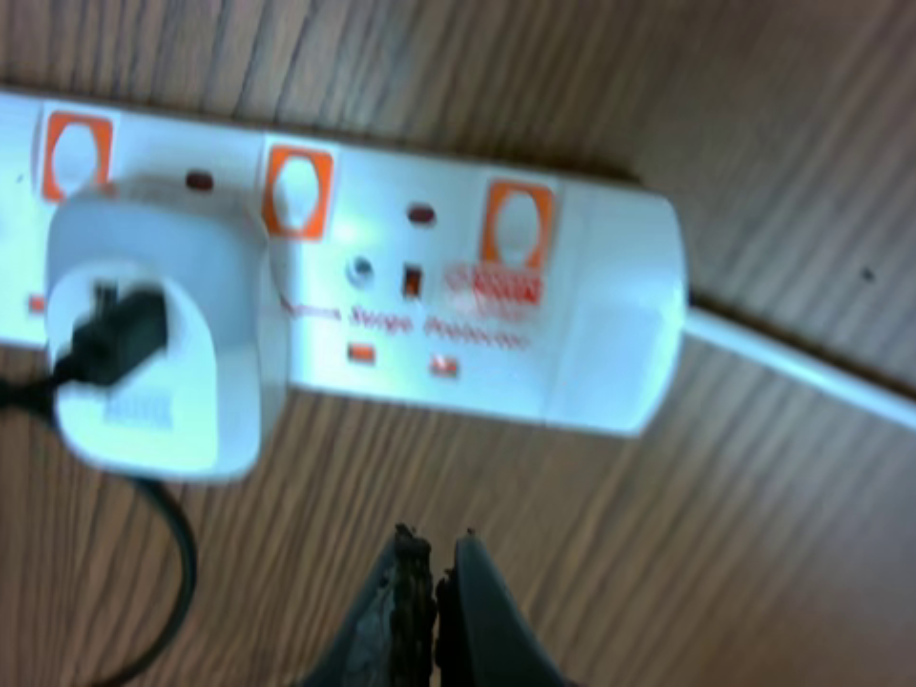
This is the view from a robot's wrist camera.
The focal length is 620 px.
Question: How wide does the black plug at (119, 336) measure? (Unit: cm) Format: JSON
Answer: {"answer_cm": 1.1}

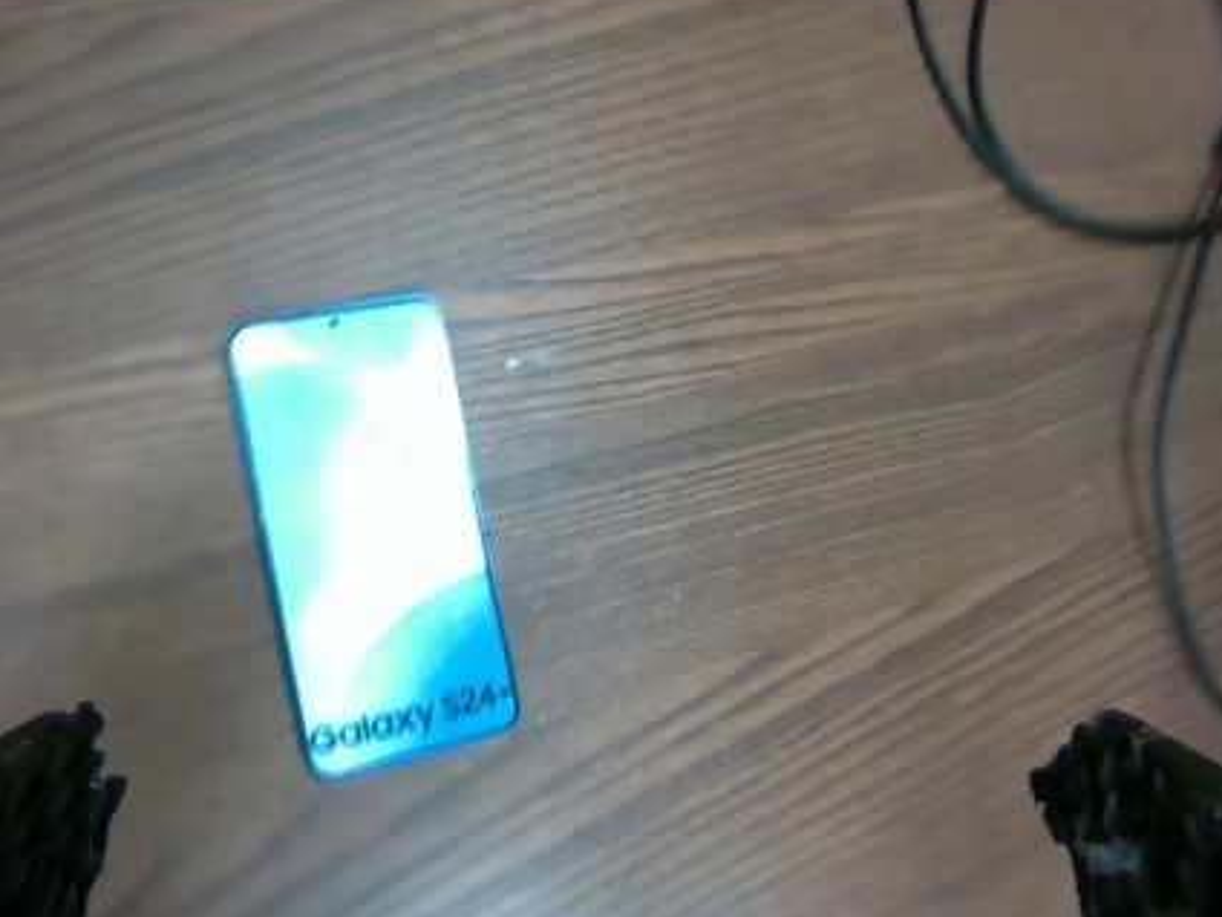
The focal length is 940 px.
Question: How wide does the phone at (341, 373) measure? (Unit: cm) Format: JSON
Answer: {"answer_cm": 7.5}

